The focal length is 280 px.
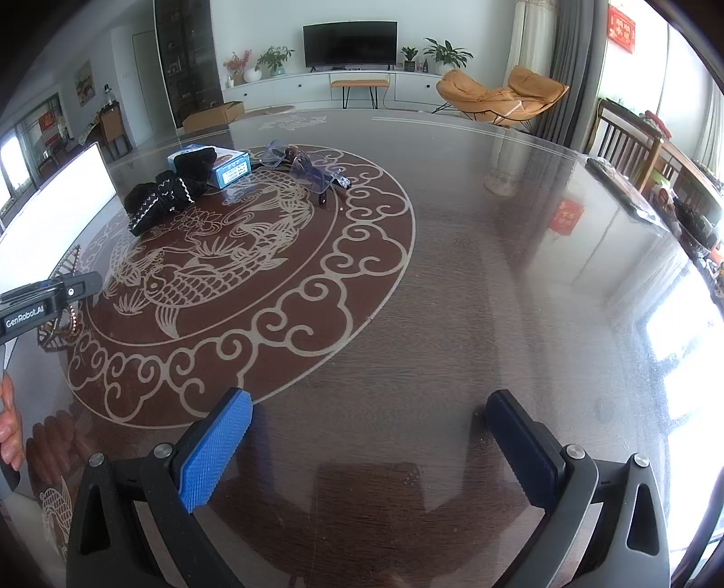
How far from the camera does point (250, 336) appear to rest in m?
0.132

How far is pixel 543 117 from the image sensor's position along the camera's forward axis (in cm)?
157.9

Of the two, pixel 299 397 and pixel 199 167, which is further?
pixel 199 167

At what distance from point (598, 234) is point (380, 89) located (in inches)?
103.82

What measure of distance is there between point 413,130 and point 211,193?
26.6 cm

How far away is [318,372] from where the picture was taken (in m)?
0.121

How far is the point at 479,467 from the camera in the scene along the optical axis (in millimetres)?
94

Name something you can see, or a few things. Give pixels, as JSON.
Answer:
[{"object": "round glass table", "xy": [498, 272]}]

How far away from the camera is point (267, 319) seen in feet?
0.453

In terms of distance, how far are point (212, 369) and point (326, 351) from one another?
0.193 ft

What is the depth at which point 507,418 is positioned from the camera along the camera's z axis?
8.8 cm

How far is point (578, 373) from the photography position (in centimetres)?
11.6

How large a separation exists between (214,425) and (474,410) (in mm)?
104

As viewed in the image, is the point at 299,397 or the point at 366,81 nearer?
the point at 299,397

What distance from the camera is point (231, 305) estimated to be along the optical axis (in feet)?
0.470

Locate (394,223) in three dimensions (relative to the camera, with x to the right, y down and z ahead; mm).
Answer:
(20, -59, 184)

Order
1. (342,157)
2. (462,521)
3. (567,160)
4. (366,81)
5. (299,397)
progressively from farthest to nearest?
1. (366,81)
2. (567,160)
3. (342,157)
4. (299,397)
5. (462,521)

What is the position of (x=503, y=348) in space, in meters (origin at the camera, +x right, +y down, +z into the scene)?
(0.069, 0.019, 0.127)
